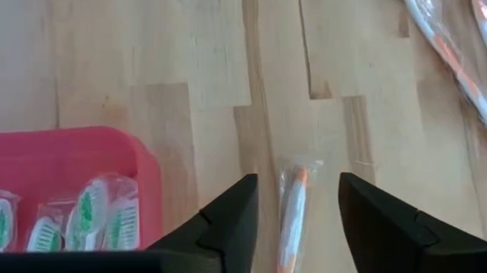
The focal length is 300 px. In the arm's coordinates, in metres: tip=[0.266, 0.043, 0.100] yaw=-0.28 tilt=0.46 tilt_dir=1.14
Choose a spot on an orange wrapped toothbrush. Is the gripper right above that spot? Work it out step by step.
Orange wrapped toothbrush: at (291, 216)
Going straight down, the gripper lands at: (280, 177)
Error right in the image ≈ 0.008 m
Error up in the image ≈ -0.027 m
Image right, in the arm's axes = (cos(yaw), sin(yaw)) = (cos(-0.28), sin(-0.28)) = (0.961, -0.276)
Image up, in the arm's axes = (-sin(yaw), cos(yaw)) = (0.276, 0.961)
Move = error right × image right + error up × image up = 0.008 × (0.961, -0.276) + (-0.027) × (0.276, 0.961) = (0.000, -0.028) m
Goal = tip + move = (0.266, 0.043) + (0.000, -0.028) = (0.266, 0.015) m
Length of the move = √(0.000² + (-0.028)²) = 0.028 m
Lined up (within 0.02 m)? 0.028 ≥ 0.02, so no
